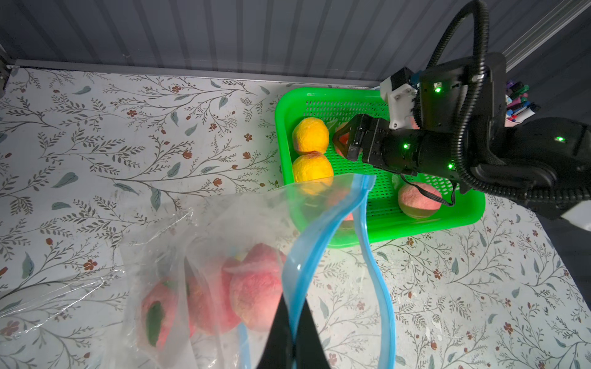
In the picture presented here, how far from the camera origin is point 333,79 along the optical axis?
21.74 inches

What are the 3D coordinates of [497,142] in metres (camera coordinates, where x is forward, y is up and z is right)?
(0.198, 0.037, 0.194)

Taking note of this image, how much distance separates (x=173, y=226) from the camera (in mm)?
322

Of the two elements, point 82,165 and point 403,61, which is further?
point 403,61

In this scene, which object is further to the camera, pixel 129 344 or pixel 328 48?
pixel 328 48

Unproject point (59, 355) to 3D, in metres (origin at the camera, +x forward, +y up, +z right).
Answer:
(0.253, -0.196, -0.289)

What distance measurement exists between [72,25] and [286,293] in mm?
546

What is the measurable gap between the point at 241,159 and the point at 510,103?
59.9 cm

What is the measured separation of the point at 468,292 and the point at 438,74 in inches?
16.90

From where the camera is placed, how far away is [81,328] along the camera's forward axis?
266mm

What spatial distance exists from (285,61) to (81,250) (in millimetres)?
492

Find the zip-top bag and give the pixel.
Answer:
[223,224]

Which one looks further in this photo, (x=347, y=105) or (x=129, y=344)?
(x=347, y=105)

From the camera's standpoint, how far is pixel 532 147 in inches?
7.10

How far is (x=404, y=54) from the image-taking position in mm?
539

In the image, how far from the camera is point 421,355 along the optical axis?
1.158 feet

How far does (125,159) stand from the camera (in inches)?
13.84

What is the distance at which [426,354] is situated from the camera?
356 mm
